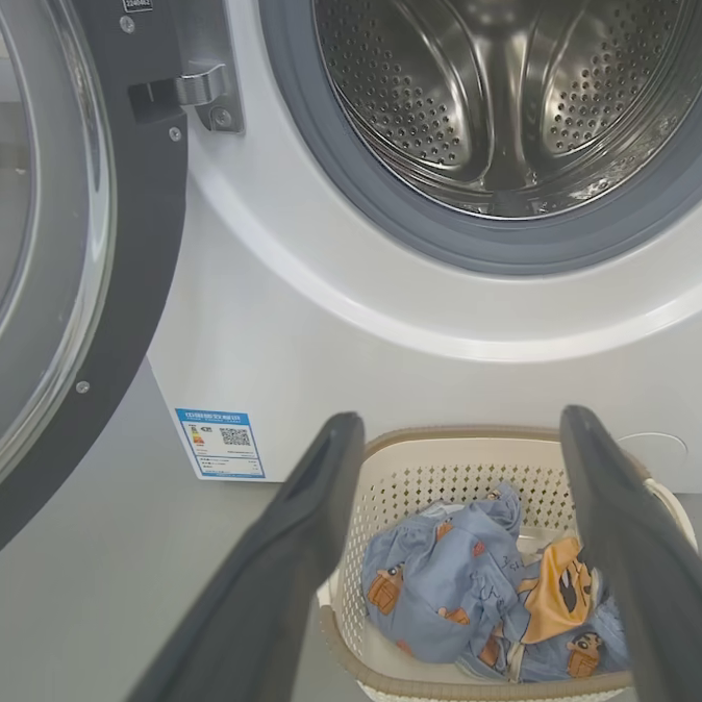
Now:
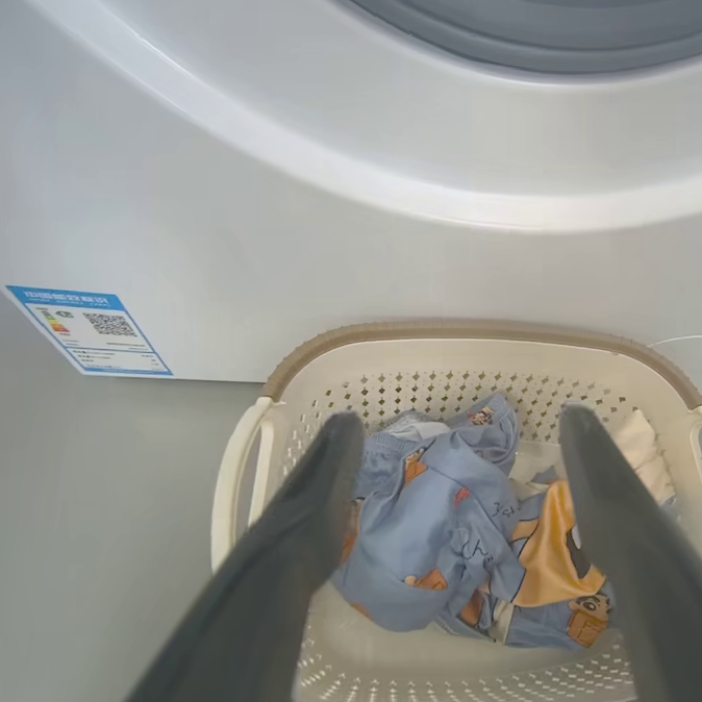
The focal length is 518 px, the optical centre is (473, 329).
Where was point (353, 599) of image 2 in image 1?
[397, 637]
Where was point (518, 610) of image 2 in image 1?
[526, 650]
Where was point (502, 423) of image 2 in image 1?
[508, 501]
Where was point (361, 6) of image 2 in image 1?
[417, 249]
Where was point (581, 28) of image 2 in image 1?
[530, 251]
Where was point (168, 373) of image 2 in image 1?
[262, 476]
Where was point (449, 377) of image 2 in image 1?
[467, 470]
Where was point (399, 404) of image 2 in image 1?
[431, 494]
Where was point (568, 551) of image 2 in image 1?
[560, 594]
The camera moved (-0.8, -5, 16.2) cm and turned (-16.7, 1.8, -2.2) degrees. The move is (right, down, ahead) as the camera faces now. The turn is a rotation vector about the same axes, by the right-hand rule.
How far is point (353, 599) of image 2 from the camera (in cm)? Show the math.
Same point in image 1: (397, 637)
Lens distortion: small
With the camera's turn undone = (397, 637) rotated by (16.7, -1.8, 2.2) degrees = (382, 457)
Shift in y = 457 - 599 = -142 px
Pixels from centre = 457 - 329 = 128 px
Depth = (focal length * move down - pixels from centre * move ahead) / shift = (518 * (-5) - 128 * 16.2) / (-142) = (-2590 - 2073.6) / (-142) = -4663.6 / (-142) = 32.8 cm
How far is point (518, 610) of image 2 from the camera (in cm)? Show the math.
Same point in image 1: (526, 650)
Lens distortion: small
With the camera's turn undone = (526, 650) rotated by (16.7, -1.8, 2.2) degrees = (496, 469)
Shift in y = 469 - 610 = -141 px
Pixels from centre = 469 - 329 = 140 px
Depth = (focal length * move down - pixels from centre * move ahead) / shift = (518 * (-5) - 140 * 16.2) / (-141) = (-2590 - 2268) / (-141) = -4858 / (-141) = 34.5 cm
